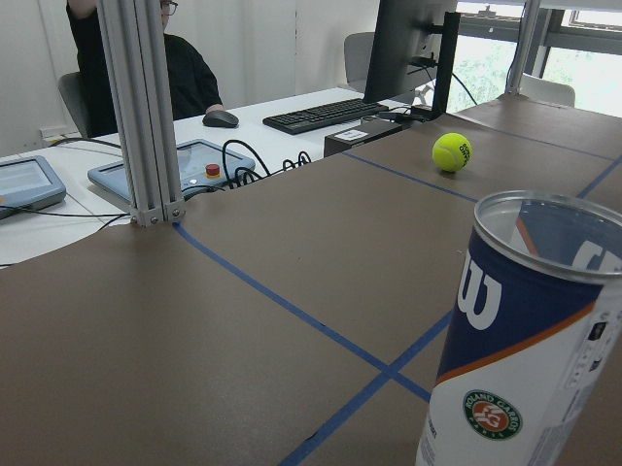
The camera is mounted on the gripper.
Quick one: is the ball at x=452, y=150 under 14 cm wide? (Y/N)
Y.
